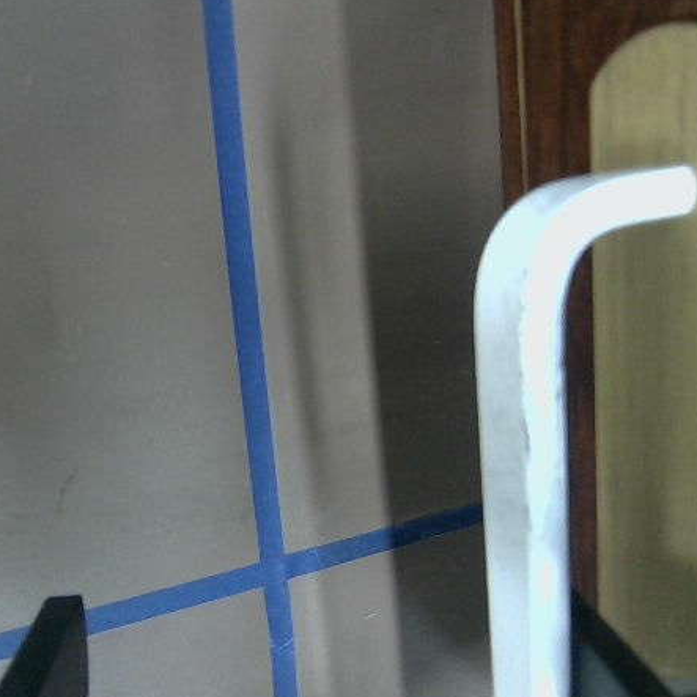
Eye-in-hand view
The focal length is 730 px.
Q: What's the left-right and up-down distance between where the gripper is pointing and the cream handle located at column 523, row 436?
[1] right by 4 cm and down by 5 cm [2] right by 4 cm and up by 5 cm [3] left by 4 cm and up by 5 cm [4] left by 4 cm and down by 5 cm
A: 2
